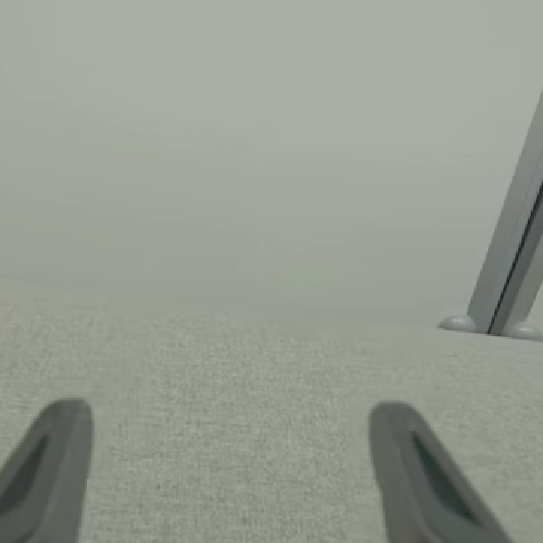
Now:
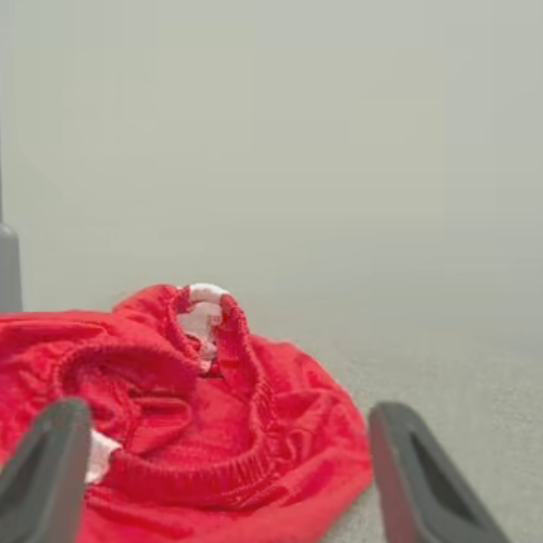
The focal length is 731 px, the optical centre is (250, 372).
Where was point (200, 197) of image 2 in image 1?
out of view
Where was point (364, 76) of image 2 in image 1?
out of view
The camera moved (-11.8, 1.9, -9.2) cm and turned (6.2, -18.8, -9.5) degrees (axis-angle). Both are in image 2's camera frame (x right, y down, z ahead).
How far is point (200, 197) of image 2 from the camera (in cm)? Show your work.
In image 1: out of view, so can't triangulate
Depth ~ 88.1 cm
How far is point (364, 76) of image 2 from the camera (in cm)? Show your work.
In image 1: out of view, so can't triangulate
Depth ~ 75.6 cm
